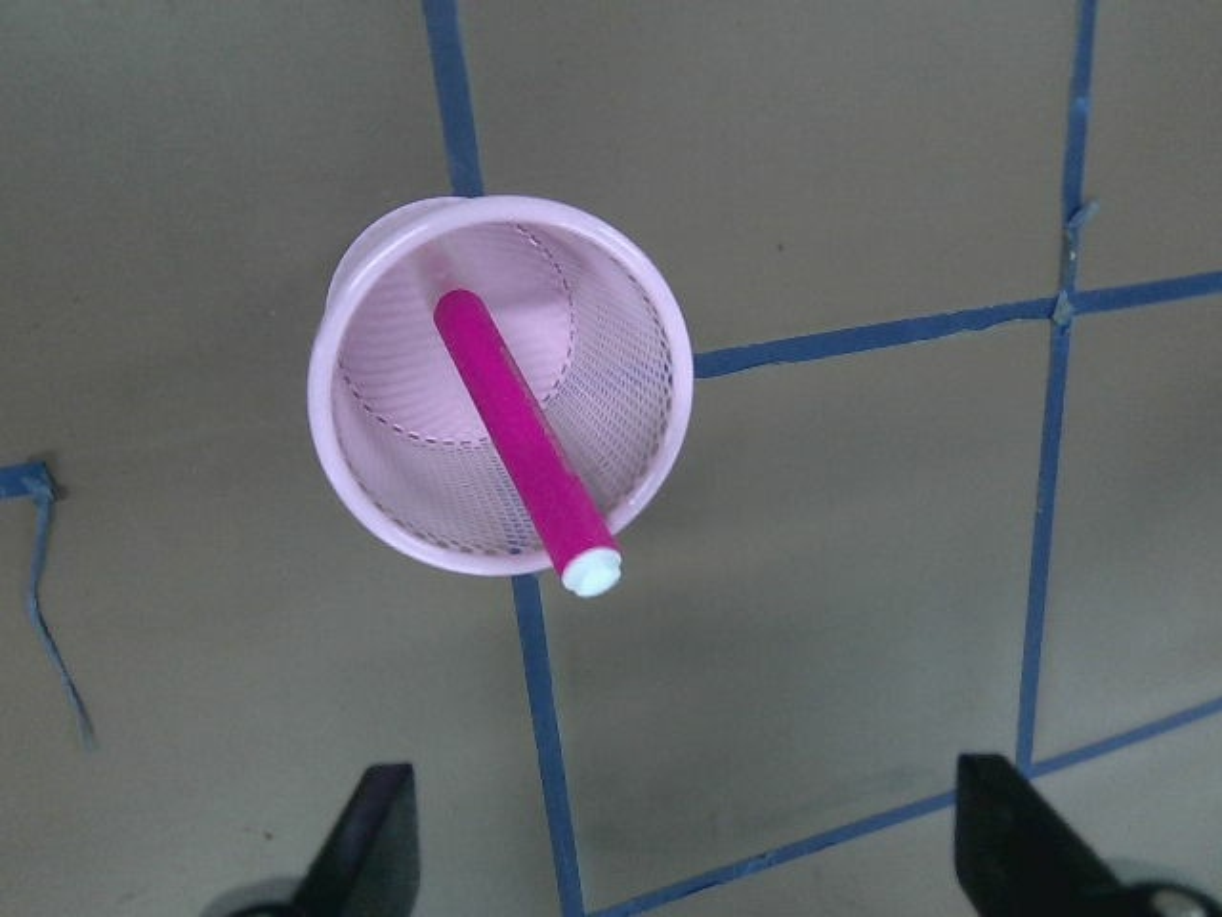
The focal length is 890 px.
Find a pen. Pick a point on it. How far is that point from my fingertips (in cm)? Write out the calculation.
Where the fingertips would meet: pixel (680, 778), depth ≈ 16.0 cm
Pen: pixel (522, 442), depth ≈ 22.3 cm
Forward = object depth − fingertip depth = 22.3 − 16.0 = 6.3 cm
Right of the fingertips ≈ -3.5 cm
Down from the fingertips ≈ -6.2 cm
Straight-line distance = √(forward² + right² + down²) = √(6.3² + (-3.5)² + (-6.2)²) = 9.5 cm
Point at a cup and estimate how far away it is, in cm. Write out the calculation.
Location: (380, 503)
Edges: (308, 385), (694, 385)
Apparent size = 694 − 308 = 386 px
Actual size ≈ 9.0 cm
Distance = focal length × actual size ÷ apparent size = 890 × 9.0 ÷ 386 = 20.8 cm
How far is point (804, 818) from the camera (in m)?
0.42
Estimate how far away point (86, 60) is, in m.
0.24
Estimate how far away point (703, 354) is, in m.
0.33
